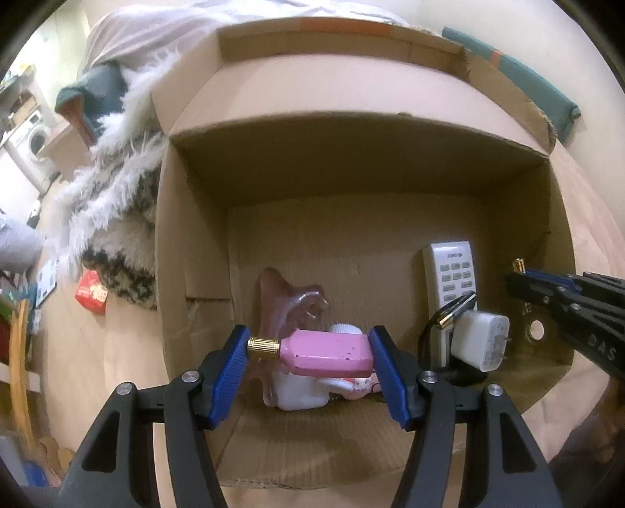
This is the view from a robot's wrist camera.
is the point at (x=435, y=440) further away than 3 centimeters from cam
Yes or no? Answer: Yes.
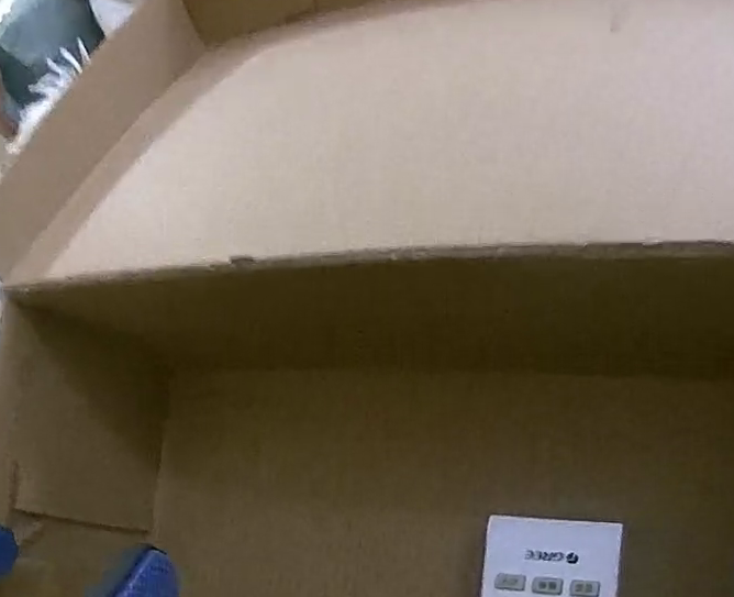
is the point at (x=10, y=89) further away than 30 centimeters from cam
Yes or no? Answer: Yes.
